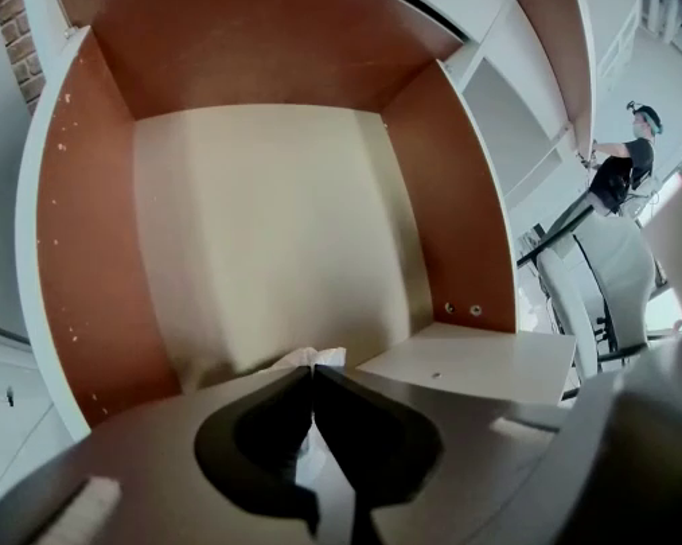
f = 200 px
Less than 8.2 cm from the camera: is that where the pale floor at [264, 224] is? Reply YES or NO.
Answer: NO
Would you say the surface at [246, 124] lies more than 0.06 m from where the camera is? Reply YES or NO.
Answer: YES
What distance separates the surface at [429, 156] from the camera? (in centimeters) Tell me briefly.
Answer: Along the camera's viewing axis, the surface at [429, 156] is 19.1 cm out.
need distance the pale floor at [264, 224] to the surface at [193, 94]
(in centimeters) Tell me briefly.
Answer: The Euclidean distance from the pale floor at [264, 224] to the surface at [193, 94] measures 13.9 cm.
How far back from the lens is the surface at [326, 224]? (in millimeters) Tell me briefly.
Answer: The depth of the surface at [326, 224] is 178 mm.
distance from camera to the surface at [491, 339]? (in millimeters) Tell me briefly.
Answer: The surface at [491, 339] sits 164 mm from the camera.
